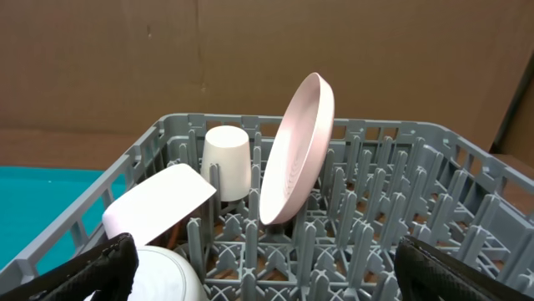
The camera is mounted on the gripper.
In this image, the pink bowl @ (x=299, y=149) sits on the gripper's right.
Compared with the jaws, the grey dish rack @ (x=401, y=185) is off to the right.
In camera coordinates, the pink bowl @ (x=299, y=149) has a depth of 35.8 centimeters.
